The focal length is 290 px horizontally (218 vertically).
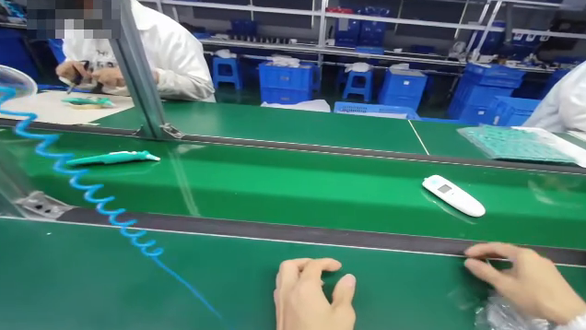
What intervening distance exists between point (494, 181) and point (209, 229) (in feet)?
4.436

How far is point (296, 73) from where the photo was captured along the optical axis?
300.4cm

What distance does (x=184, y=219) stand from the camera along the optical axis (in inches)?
18.32

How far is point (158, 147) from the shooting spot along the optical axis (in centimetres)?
79.7

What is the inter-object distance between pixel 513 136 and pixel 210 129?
112.9cm

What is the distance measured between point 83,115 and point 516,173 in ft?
5.516

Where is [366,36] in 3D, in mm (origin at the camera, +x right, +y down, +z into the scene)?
(1405, -3209, 5333)

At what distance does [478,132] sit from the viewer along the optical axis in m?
0.809

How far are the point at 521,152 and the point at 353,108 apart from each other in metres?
1.548

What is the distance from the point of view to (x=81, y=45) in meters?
1.042

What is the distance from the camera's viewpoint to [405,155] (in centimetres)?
79.9

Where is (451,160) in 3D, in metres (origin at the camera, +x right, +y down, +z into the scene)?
(0.461, -0.019, 0.768)

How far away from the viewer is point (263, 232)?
43.3 centimetres

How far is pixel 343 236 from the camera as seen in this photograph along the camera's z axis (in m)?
0.413

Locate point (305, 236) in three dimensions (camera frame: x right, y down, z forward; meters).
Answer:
(0.020, 0.139, 0.422)

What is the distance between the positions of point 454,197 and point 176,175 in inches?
28.19

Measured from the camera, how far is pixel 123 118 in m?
0.878
